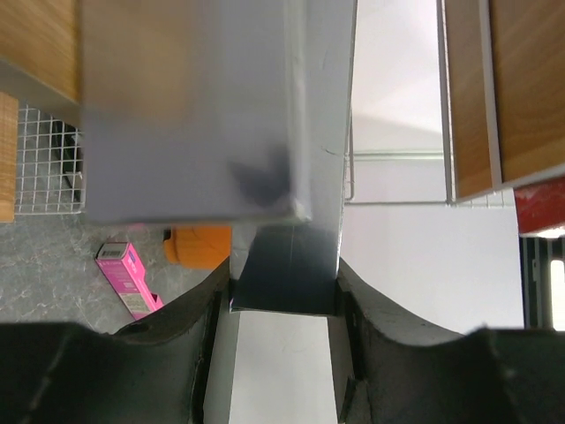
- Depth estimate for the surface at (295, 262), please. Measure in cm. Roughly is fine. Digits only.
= 11
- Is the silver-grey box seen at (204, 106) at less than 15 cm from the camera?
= yes
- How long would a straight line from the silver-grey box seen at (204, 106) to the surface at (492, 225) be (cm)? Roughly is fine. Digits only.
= 120
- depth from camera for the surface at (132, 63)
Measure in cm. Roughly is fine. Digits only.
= 6
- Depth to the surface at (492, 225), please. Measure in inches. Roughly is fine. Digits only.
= 42
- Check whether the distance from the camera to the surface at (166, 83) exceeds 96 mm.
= no
